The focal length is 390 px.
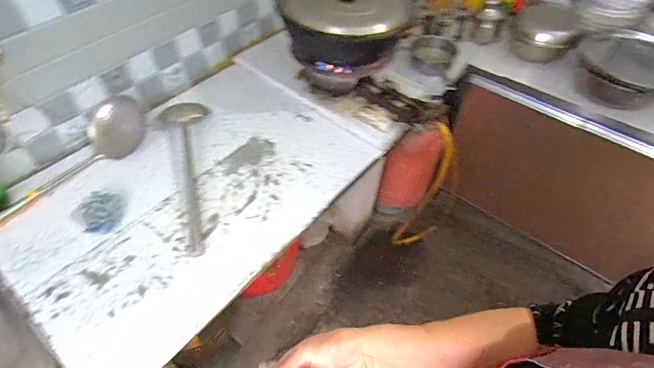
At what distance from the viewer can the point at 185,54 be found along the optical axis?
1.162m

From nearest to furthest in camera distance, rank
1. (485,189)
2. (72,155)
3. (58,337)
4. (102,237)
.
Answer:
(58,337), (102,237), (72,155), (485,189)

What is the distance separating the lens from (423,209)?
160.9 centimetres

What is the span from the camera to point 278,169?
3.289 ft

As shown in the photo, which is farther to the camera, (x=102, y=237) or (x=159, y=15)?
(x=159, y=15)

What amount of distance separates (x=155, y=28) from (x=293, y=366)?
990 millimetres

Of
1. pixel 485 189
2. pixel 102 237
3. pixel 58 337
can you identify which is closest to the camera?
pixel 58 337

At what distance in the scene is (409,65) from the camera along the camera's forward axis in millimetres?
1268

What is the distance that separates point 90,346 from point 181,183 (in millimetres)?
389

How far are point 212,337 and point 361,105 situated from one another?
94.7cm

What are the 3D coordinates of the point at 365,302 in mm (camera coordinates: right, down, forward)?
(159, 491, 1608)

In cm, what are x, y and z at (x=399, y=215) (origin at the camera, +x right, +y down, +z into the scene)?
(31.1, 13.6, 165.6)

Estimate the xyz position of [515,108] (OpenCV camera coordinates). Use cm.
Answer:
(60.5, -24.1, 124.8)

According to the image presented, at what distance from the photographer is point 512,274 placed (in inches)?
62.31

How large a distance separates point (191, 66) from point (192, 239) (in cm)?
60.2

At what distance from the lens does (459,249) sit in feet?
5.341

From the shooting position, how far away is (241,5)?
4.109ft

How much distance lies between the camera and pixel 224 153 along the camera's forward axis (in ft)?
3.405

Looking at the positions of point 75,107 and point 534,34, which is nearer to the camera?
point 75,107

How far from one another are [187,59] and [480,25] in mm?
957

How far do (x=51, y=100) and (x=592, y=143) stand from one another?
1523 mm

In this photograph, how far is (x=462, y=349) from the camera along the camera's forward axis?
423 millimetres

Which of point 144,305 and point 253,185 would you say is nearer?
point 144,305
